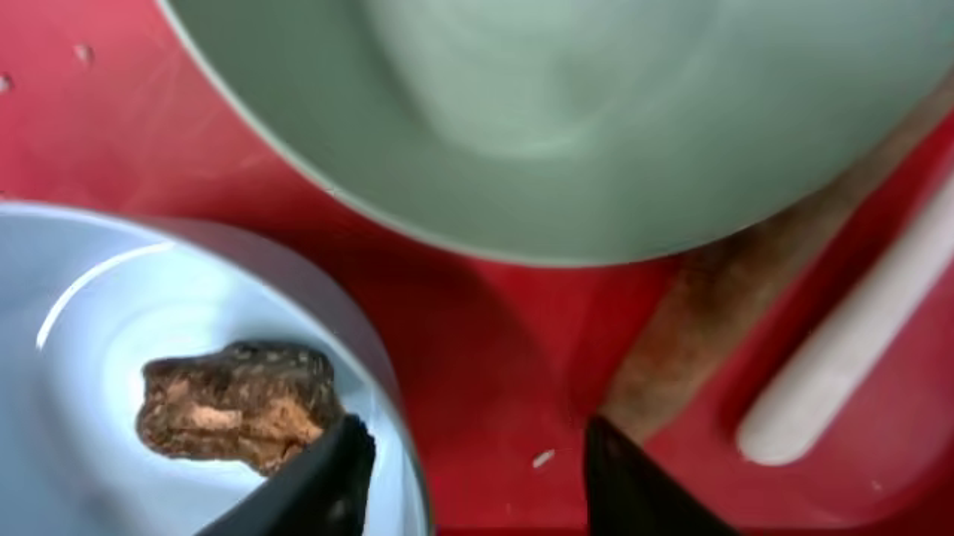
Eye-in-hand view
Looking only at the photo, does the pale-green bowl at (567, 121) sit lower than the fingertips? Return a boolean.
false
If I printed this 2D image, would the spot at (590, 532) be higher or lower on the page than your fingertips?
lower
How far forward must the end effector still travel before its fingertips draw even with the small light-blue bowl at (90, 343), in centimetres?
2.5 cm
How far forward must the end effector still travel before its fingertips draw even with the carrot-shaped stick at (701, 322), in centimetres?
3.0 cm
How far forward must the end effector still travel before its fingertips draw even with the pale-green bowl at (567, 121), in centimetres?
5.0 cm
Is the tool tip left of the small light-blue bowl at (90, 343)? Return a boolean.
false
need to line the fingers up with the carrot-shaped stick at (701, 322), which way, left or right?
right
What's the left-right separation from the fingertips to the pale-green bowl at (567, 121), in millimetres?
23 mm to the right
